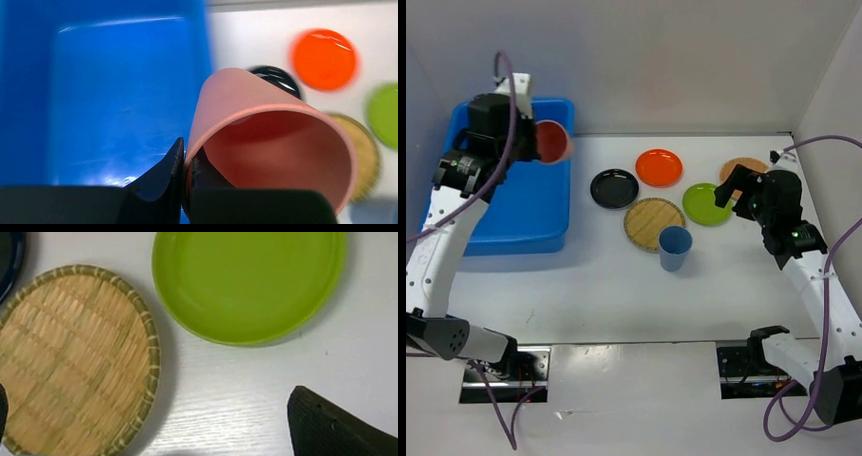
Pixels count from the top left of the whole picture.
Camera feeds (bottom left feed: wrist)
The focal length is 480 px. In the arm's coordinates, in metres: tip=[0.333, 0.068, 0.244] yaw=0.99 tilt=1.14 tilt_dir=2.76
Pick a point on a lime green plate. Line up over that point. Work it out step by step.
Lime green plate: pixel (251, 247)
Where the gripper would land: (286, 425)
Offset right in the picture: about -0.016 m
Offset up in the picture: about 0.136 m
Picture right, in the arm's axes = (cos(yaw), sin(yaw)) = (cos(0.99), sin(0.99)) = (0.549, 0.836)
Picture up, in the arm's axes = (-sin(yaw), cos(yaw)) = (-0.836, 0.549)
Move = offset right * picture right + offset up * picture up = -0.016 * (0.549, 0.836) + 0.136 * (-0.836, 0.549) = (-0.122, 0.061) m
New position = tip + move = (0.333, 0.068) + (-0.122, 0.061) = (0.211, 0.129) m
Distance to move = sqrt((-0.122)^2 + 0.061^2) = 0.136 m
Already lined up (within 0.02 m)? 0.136 >= 0.02, so no
